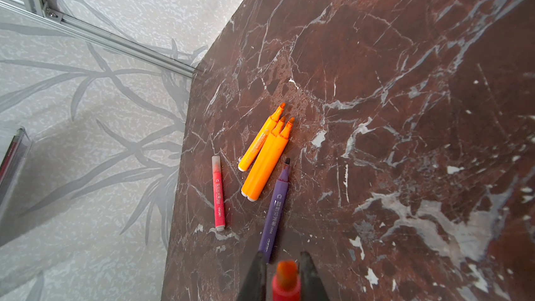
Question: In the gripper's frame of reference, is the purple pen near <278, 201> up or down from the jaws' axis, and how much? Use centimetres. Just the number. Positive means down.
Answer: 8.5

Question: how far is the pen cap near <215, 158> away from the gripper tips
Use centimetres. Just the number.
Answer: 35.0

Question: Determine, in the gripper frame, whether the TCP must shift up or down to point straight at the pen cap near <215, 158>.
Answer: down

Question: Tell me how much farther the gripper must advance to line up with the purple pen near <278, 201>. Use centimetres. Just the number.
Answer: 13.1

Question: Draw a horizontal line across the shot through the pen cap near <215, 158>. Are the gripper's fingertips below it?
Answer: yes

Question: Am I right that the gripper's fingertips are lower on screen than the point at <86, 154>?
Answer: yes

